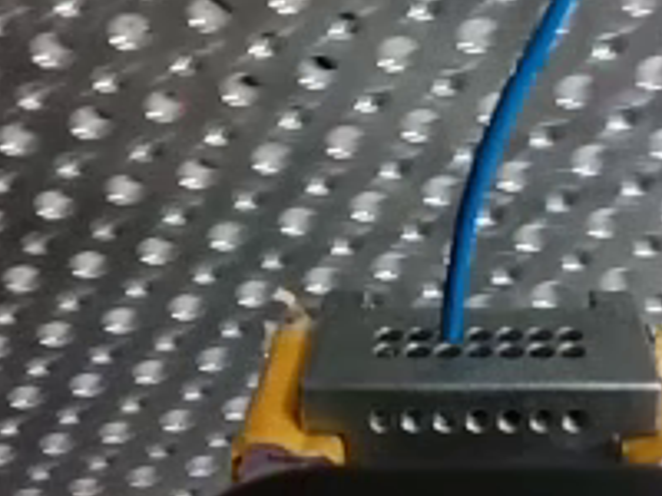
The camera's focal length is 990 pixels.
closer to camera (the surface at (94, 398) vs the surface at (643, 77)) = surface at (643, 77)
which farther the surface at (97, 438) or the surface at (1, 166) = surface at (97, 438)
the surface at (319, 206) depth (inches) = 10.5
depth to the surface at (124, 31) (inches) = 9.6
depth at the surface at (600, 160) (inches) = 9.8
